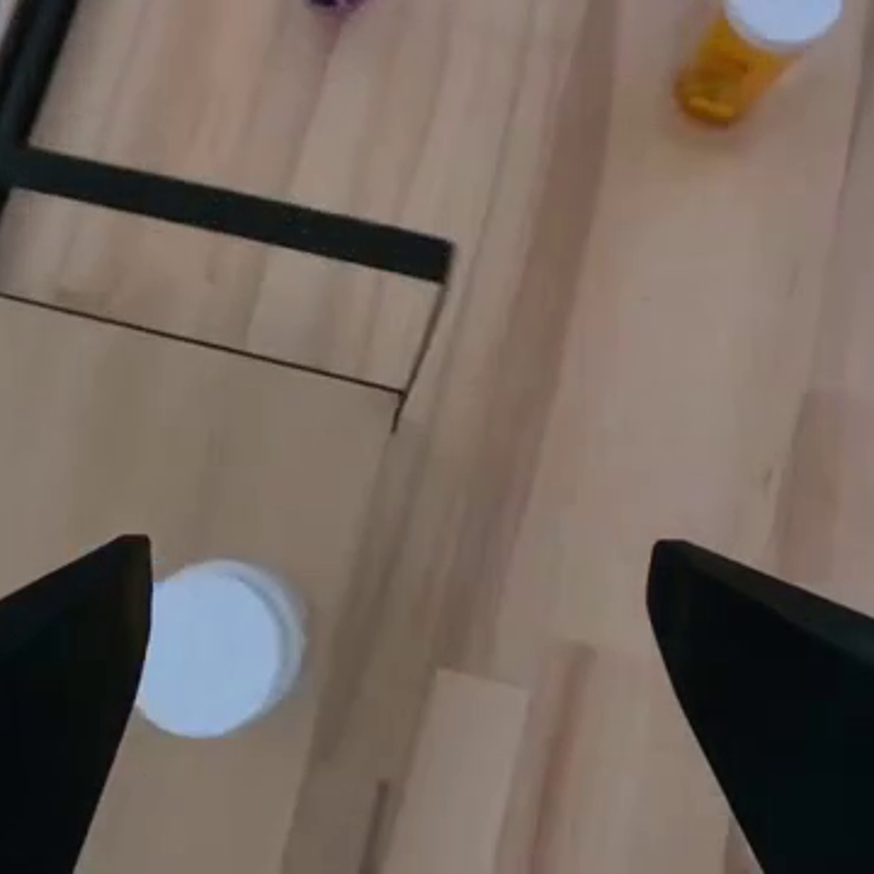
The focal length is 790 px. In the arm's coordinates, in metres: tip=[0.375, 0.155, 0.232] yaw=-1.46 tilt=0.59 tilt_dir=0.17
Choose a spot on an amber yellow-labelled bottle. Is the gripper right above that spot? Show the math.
Amber yellow-labelled bottle: pixel (763, 40)
Spot straight below the gripper: (395, 617)
Offset right in the image: about 0.155 m
Offset up in the image: about 0.228 m
Image right, in the arm's axes = (cos(yaw), sin(yaw)) = (cos(-1.46), sin(-1.46)) = (0.111, -0.994)
Image up, in the arm's axes = (-sin(yaw), cos(yaw)) = (0.994, 0.111)
Move = offset right * image right + offset up * image up = 0.155 * (0.111, -0.994) + 0.228 * (0.994, 0.111) = (0.244, -0.129) m
New position = tip + move = (0.375, 0.155) + (0.244, -0.129) = (0.619, 0.026) m
Length of the move = sqrt(0.244^2 + (-0.129)^2) = 0.276 m
Lined up (within 0.02 m)? 0.276 >= 0.02, so no
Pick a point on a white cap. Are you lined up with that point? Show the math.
White cap: pixel (224, 654)
Spot straight below the gripper: (395, 617)
Offset right in the image: about -0.047 m
Offset up in the image: about -0.012 m
Image right, in the arm's axes = (cos(yaw), sin(yaw)) = (cos(-1.46), sin(-1.46)) = (0.111, -0.994)
Image up, in the arm's axes = (-sin(yaw), cos(yaw)) = (0.994, 0.111)
Move = offset right * image right + offset up * image up = -0.047 * (0.111, -0.994) + (-0.012) * (0.994, 0.111) = (-0.017, 0.045) m
New position = tip + move = (0.375, 0.155) + (-0.017, 0.045) = (0.358, 0.200) m
Length of the move = sqrt((-0.017)^2 + 0.045^2) = 0.048 m
Lined up (within 0.02 m)? 0.048 >= 0.02, so no
